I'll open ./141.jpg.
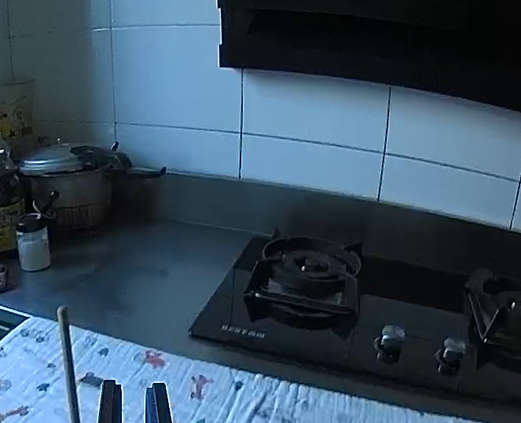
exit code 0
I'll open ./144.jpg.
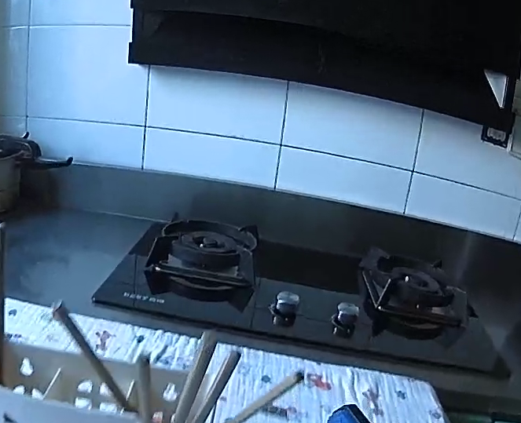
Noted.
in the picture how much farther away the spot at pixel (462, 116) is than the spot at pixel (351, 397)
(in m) It's 0.439 metres deeper.
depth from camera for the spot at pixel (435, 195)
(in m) Somewhere near 1.151 metres.
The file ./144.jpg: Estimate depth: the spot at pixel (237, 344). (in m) The depth is 0.710 metres.
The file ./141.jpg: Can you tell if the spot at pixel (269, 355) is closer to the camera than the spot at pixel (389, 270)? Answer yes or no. Yes.
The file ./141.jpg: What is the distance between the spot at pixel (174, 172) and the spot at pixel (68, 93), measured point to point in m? Roughly 0.359 metres in a straight line.
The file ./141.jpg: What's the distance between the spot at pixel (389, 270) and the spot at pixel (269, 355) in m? The distance is about 0.422 metres.
